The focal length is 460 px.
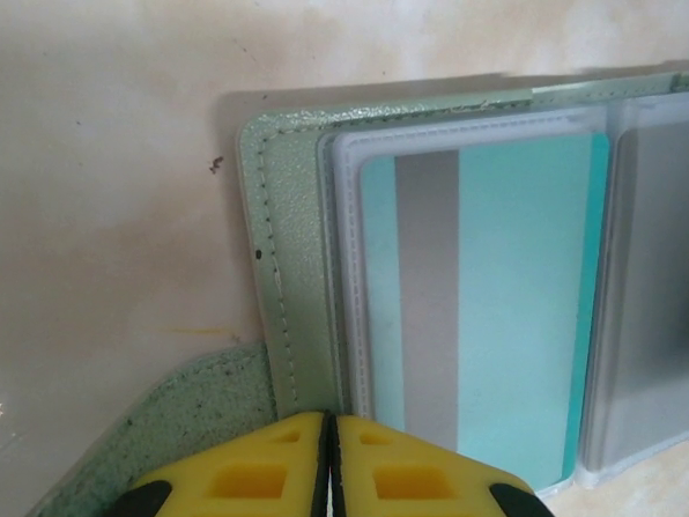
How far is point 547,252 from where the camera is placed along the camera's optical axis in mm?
100

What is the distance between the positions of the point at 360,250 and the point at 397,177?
0.57 inches

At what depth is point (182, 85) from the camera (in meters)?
0.07

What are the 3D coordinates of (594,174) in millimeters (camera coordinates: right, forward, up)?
(54, 100, 18)

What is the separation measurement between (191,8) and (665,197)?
0.361 ft

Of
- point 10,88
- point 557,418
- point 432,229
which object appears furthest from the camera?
point 557,418

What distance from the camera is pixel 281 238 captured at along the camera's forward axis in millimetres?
81

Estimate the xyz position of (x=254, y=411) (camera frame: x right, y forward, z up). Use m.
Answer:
(-0.018, 0.089, -0.030)

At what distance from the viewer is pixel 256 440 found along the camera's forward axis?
0.08 meters

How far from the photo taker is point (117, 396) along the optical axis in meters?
0.08

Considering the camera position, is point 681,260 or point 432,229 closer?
point 432,229

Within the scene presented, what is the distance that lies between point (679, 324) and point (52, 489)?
15.3cm

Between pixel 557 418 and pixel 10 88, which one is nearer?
pixel 10 88

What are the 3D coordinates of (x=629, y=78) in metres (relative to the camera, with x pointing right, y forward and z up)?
(0.065, 0.105, 0.041)

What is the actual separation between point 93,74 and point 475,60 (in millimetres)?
68

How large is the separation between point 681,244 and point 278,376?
105 millimetres

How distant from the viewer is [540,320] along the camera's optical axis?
104 mm

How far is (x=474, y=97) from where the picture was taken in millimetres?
91

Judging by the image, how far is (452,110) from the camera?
89 millimetres

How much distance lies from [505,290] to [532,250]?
0.034ft

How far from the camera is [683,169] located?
0.11 meters

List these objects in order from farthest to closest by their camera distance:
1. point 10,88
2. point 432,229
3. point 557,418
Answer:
1. point 557,418
2. point 432,229
3. point 10,88

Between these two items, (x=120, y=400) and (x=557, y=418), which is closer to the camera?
(x=120, y=400)
